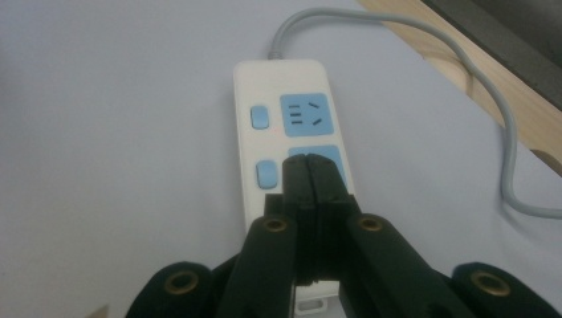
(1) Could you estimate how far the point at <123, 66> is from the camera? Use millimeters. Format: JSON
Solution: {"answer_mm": 235}
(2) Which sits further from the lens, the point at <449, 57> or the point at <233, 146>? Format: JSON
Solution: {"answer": "point at <449, 57>"}
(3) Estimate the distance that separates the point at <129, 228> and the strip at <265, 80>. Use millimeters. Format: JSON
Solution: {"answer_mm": 138}
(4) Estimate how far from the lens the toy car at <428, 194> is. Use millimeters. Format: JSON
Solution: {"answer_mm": null}
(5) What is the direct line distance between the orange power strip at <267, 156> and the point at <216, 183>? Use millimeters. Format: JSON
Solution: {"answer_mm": null}
